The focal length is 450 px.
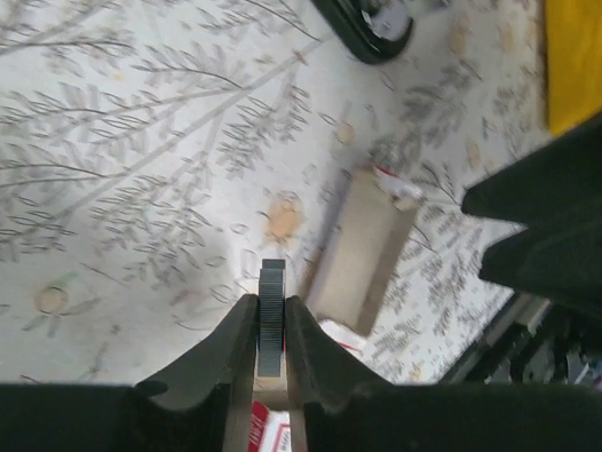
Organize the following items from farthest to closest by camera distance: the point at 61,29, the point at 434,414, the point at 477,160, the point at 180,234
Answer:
1. the point at 477,160
2. the point at 180,234
3. the point at 61,29
4. the point at 434,414

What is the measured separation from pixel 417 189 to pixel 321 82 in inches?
3.13

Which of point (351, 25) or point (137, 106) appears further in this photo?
point (351, 25)

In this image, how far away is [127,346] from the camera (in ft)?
0.491

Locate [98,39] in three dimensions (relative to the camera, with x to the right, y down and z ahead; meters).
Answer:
(-0.060, -0.056, 0.132)

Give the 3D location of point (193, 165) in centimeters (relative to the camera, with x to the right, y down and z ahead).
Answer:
(-3.8, -2.1, 15.6)

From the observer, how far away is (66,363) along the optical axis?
0.453 feet

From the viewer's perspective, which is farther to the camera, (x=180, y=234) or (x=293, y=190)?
(x=293, y=190)

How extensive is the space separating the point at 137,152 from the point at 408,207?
0.444ft

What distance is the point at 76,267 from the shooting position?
5.36 inches

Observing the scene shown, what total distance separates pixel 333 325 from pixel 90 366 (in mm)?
101

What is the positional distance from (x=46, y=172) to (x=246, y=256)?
0.252ft

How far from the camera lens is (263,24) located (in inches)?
6.53

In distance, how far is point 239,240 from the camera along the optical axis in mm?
172

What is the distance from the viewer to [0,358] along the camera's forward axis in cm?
12.6

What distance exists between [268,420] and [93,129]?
0.123 m

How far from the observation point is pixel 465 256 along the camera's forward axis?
0.885 feet

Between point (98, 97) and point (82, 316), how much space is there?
69mm

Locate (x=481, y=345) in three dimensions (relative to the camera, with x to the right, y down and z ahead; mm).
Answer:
(134, 89, 333)

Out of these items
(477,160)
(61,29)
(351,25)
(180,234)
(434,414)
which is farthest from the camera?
(477,160)

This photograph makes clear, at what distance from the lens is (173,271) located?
0.157 meters

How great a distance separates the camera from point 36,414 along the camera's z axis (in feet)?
0.102
